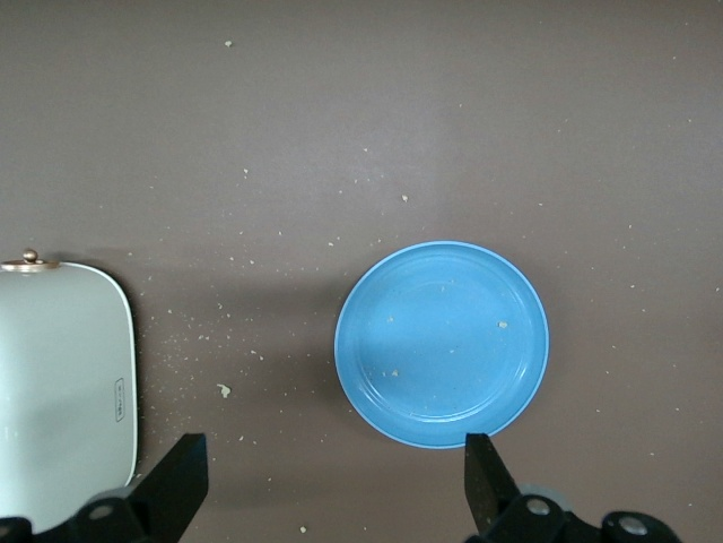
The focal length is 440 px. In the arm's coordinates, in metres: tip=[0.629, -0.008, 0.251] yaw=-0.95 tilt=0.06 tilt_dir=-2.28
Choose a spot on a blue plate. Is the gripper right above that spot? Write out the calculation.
Blue plate: pixel (443, 339)
Going straight down, the gripper lands at: (350, 305)
Offset right in the image ~ 0.089 m
Offset up in the image ~ -0.039 m
Image right, in the arm's axes = (cos(yaw), sin(yaw)) = (cos(-0.95), sin(-0.95)) = (0.582, -0.813)
Image up, in the arm's axes = (-sin(yaw), cos(yaw)) = (0.813, 0.582)
Move = offset right * image right + offset up * image up = 0.089 * (0.582, -0.813) + (-0.039) * (0.813, 0.582) = (0.020, -0.095) m
New position = tip + move = (0.629, -0.008) + (0.020, -0.095) = (0.649, -0.103) m
Distance to move = sqrt(0.020**2 + (-0.095)**2) = 0.097 m
Lined up (within 0.02 m)? 0.097 >= 0.02, so no
